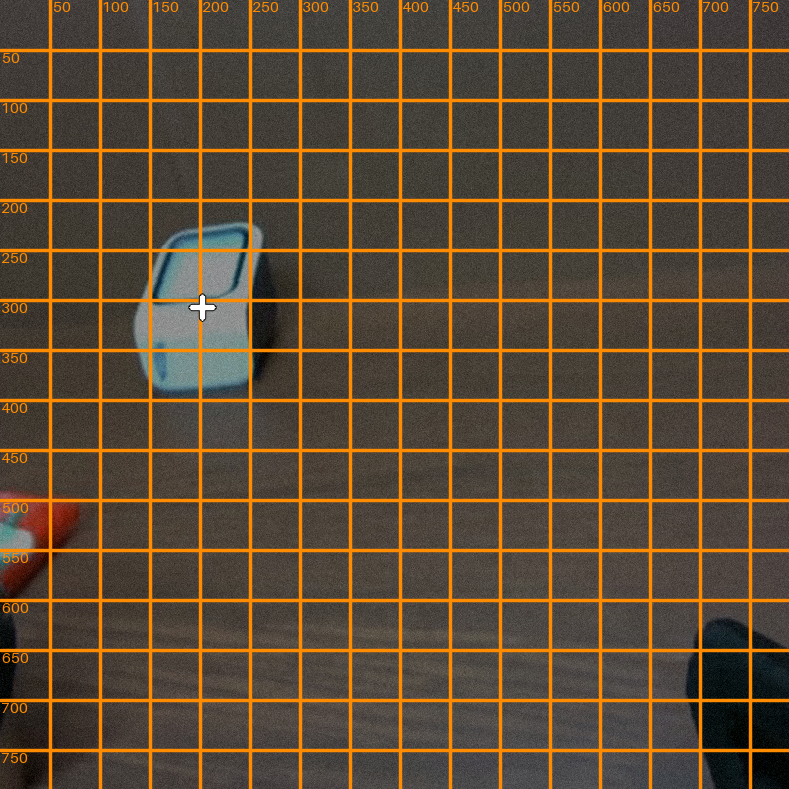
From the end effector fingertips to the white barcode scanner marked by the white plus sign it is 448 millimetres.
